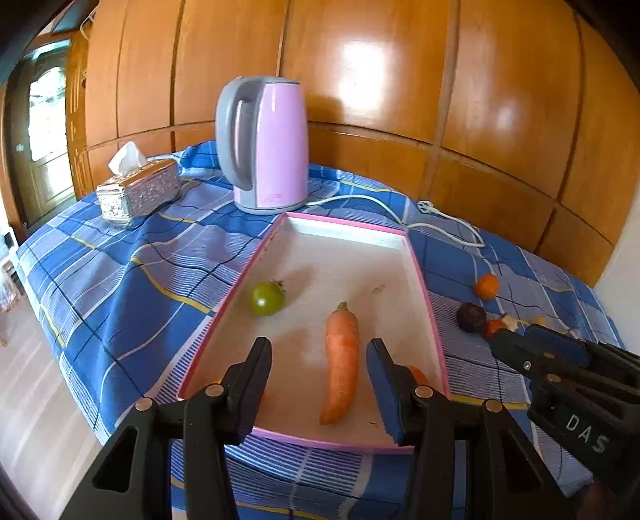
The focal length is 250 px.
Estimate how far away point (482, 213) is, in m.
0.49
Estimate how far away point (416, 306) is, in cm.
25.2
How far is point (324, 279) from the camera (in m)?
0.28
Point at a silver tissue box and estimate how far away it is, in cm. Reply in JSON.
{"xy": [138, 192], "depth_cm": 34.8}
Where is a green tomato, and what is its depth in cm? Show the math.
Location: (267, 298)
Opposite edges: (250, 298), (285, 298)
Apparent size = 285 - 250 = 35 px
True size: about 3.3 cm
Depth = focal length * true size / apparent size = 250 * 3.3 / 35 = 23.6 cm
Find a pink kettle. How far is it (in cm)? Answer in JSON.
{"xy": [268, 144], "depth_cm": 33.6}
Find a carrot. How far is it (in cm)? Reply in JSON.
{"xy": [341, 360], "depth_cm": 17.5}
